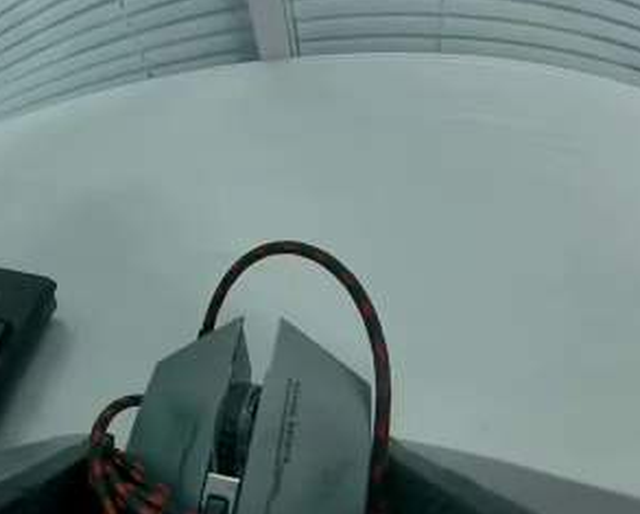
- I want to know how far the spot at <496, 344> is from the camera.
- approximately 14.0 centimetres
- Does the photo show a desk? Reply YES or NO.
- YES
